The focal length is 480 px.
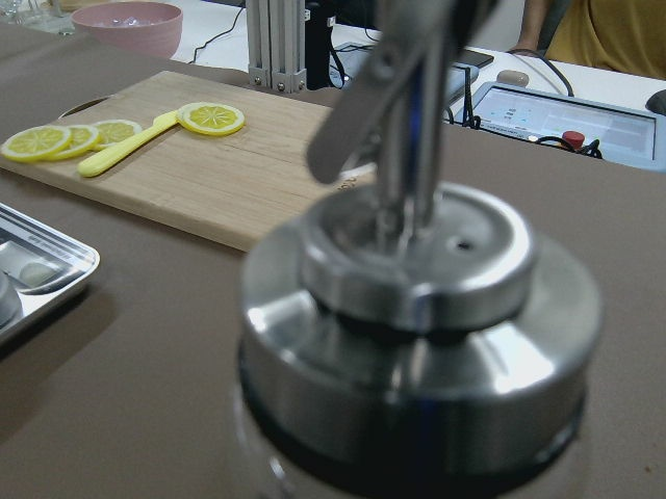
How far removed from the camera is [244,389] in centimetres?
16.5

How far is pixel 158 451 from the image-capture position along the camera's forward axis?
0.235m

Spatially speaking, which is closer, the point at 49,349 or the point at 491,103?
the point at 49,349

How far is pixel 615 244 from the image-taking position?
0.380m

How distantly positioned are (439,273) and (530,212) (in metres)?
0.309

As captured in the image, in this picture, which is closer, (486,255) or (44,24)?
(486,255)

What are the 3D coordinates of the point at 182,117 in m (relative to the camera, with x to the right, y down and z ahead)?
(-0.146, -0.125, 0.463)

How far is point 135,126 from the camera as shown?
0.460 metres

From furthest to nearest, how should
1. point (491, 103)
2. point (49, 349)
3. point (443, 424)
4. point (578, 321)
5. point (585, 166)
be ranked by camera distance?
point (491, 103) > point (585, 166) > point (49, 349) > point (578, 321) > point (443, 424)

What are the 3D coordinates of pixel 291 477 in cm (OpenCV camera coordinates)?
(-1.6, 8.6, 17.9)

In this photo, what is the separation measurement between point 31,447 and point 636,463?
29.9 centimetres

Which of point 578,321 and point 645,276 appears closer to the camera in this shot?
point 578,321

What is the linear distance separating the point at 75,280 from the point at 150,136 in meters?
0.192

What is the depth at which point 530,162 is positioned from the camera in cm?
48.1

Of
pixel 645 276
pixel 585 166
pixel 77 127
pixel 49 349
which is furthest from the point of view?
pixel 585 166

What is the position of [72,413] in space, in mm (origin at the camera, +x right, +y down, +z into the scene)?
(-136, 86, 249)

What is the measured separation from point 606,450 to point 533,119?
616mm

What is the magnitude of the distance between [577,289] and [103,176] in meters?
0.365

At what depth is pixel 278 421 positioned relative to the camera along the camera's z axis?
0.487ft

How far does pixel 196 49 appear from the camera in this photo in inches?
40.93

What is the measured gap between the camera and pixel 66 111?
1.740 feet

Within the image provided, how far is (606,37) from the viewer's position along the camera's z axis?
1.340 m

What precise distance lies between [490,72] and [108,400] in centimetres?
95.7
